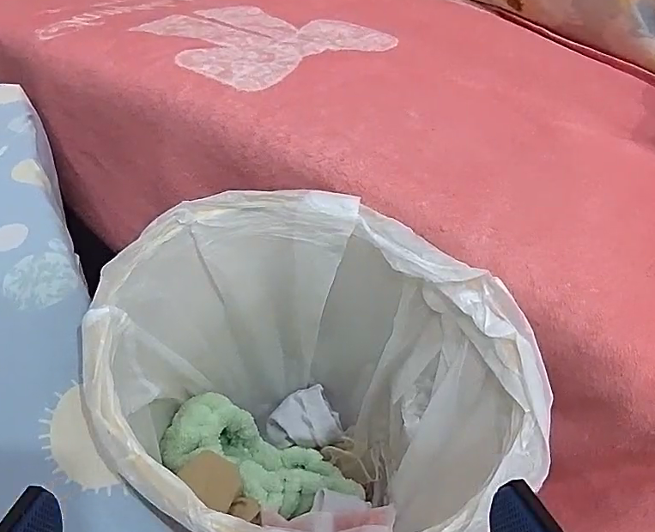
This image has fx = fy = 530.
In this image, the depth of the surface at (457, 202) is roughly 14.2 inches.
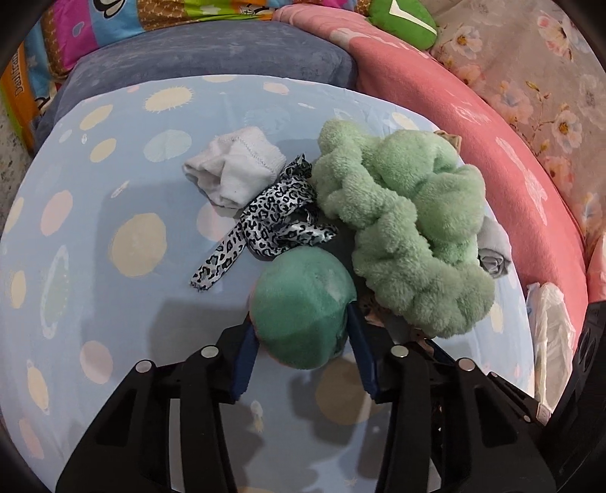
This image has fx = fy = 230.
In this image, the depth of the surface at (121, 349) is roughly 4.0 inches.
